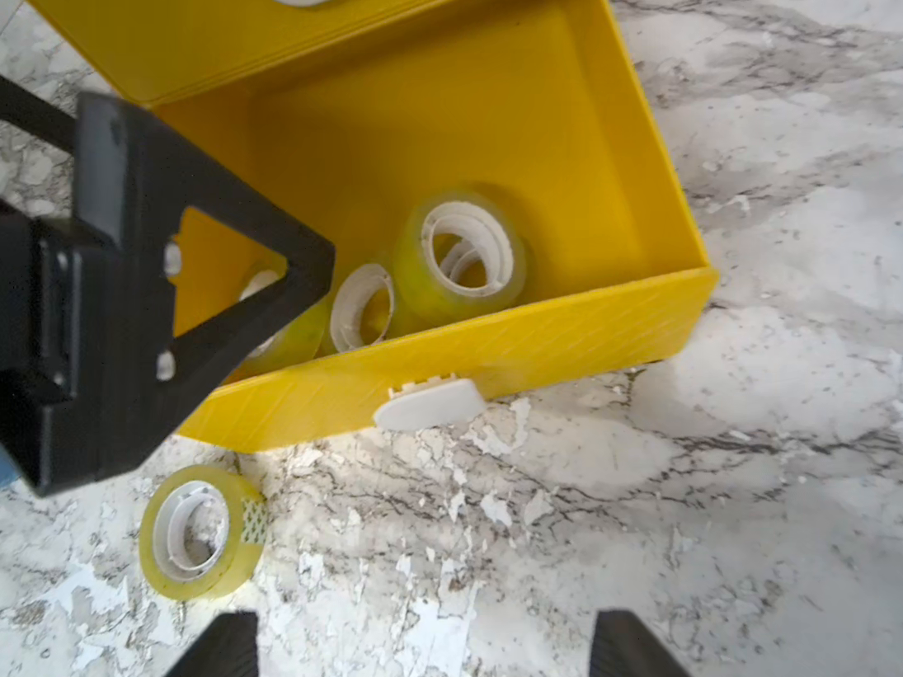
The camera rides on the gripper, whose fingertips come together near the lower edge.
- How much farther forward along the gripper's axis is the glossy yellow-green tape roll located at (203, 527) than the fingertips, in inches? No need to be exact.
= 4
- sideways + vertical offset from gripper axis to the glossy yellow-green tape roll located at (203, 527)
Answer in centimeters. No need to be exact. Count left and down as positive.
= [9, 9]
